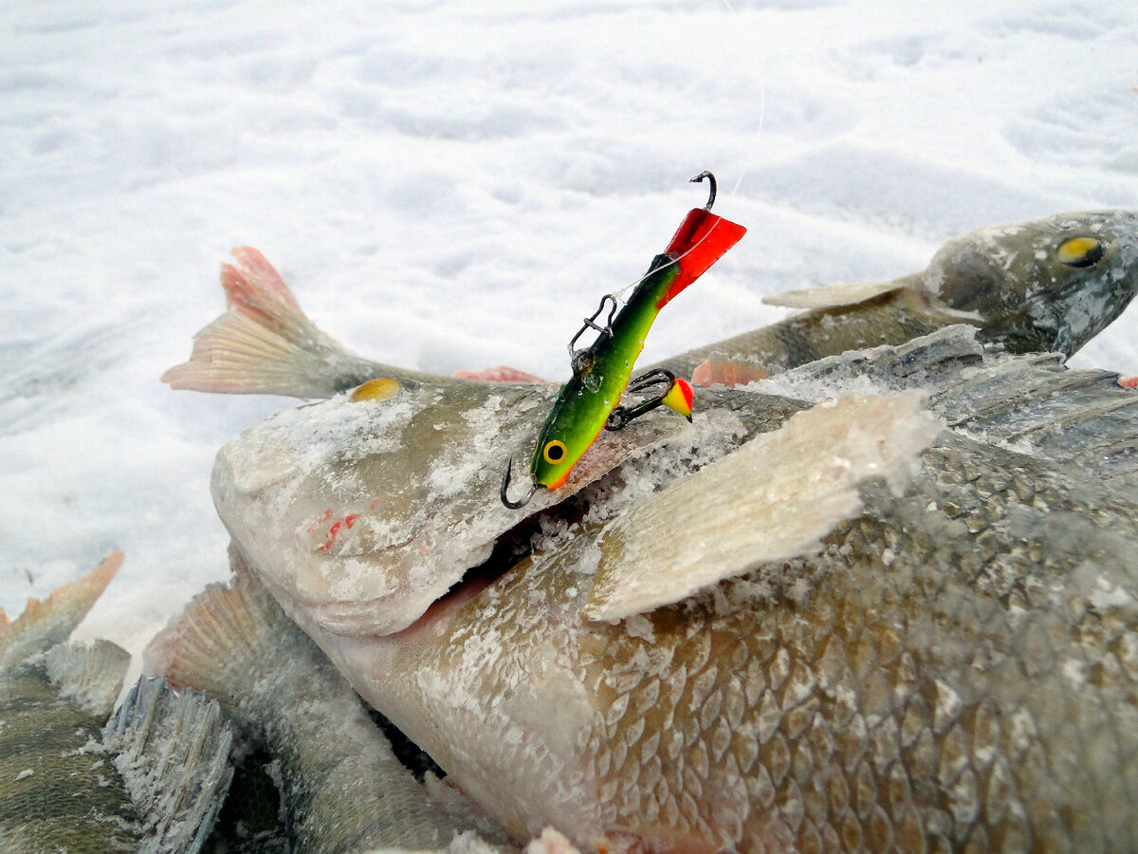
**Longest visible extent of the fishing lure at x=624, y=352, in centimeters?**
6.3cm

